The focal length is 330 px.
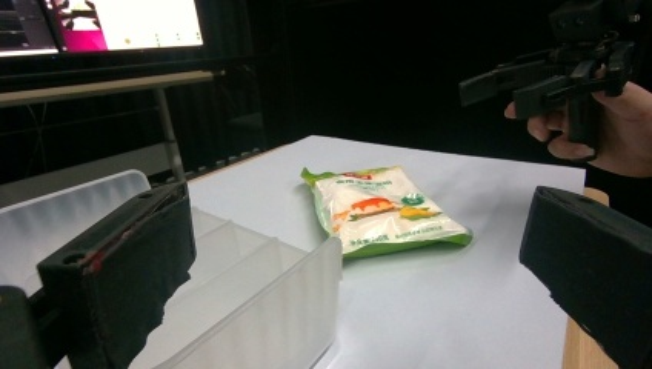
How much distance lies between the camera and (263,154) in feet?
2.167

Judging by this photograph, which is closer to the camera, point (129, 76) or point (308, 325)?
point (308, 325)

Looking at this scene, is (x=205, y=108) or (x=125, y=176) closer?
(x=125, y=176)

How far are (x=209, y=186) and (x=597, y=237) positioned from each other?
51.2 cm

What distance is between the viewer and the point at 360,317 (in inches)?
9.90

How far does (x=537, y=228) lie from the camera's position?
8.2cm

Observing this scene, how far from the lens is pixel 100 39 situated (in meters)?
1.479

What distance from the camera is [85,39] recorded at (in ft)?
4.733

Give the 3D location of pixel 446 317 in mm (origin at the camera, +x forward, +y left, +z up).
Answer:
(246, -89, -98)

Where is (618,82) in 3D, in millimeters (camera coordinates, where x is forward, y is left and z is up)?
(244, -216, 76)

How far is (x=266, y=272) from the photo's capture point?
243mm

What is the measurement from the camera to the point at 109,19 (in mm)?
1482

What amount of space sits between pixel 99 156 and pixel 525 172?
6.367ft

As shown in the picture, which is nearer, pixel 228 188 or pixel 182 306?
pixel 182 306

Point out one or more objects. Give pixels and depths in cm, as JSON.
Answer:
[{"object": "tray", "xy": [254, 300], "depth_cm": 14.4}, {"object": "lit monitor", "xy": [116, 23], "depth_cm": 150.2}, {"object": "bag", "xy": [385, 209], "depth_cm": 34.3}]

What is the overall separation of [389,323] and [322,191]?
0.195 m

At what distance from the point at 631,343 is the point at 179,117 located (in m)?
2.474

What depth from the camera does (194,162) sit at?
95.49 inches
